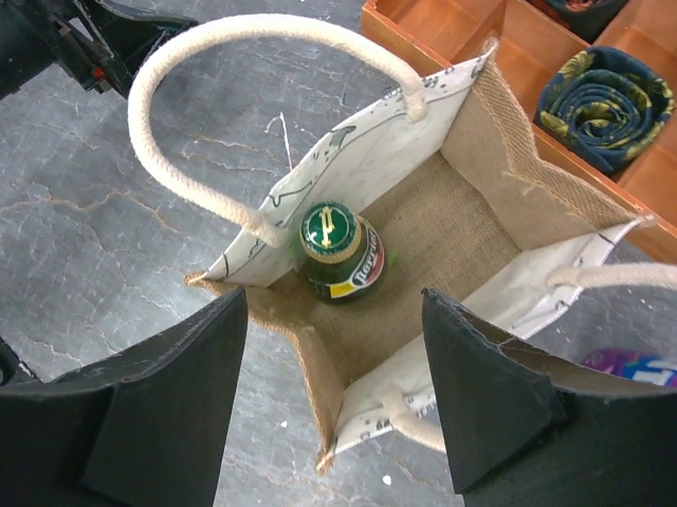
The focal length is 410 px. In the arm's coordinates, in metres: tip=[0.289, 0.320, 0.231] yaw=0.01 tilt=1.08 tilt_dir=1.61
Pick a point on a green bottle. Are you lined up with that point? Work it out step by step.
Green bottle: at (342, 252)
Where the gripper would land, going straight down: (348, 319)
Gap right in the picture ≈ 0.002 m
Gap up in the picture ≈ 0.024 m
Picture right, in the arm's axes = (cos(yaw), sin(yaw)) = (cos(0.01), sin(0.01)) = (1.000, 0.010)
Picture up, in the arm's axes = (-sin(yaw), cos(yaw)) = (-0.010, 1.000)
Move = gap right × picture right + gap up × picture up = 0.002 × (1.000, 0.010) + 0.024 × (-0.010, 1.000) = (0.002, 0.024) m
Target = tip + move = (0.289, 0.320) + (0.002, 0.024) = (0.291, 0.344) m
Length of the move = √(0.002² + 0.024²) = 0.024 m
Lined up (within 0.02 m)? 0.024 ≥ 0.02, so no
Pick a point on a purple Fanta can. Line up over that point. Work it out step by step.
Purple Fanta can: at (640, 367)
Where the gripper would land, going straight down: (348, 319)
Gap right in the picture ≈ 0.216 m
Gap up in the picture ≈ -0.037 m
Picture right, in the arm's axes = (cos(yaw), sin(yaw)) = (cos(0.01), sin(0.01)) = (1.000, 0.010)
Picture up, in the arm's axes = (-sin(yaw), cos(yaw)) = (-0.010, 1.000)
Move = gap right × picture right + gap up × picture up = 0.216 × (1.000, 0.010) + (-0.037) × (-0.010, 1.000) = (0.216, -0.035) m
Target = tip + move = (0.289, 0.320) + (0.216, -0.035) = (0.505, 0.285) m
Length of the move = √(0.216² + (-0.035)²) = 0.219 m
Lined up to begin with (within 0.02 m)? 0.219 ≥ 0.02, so no
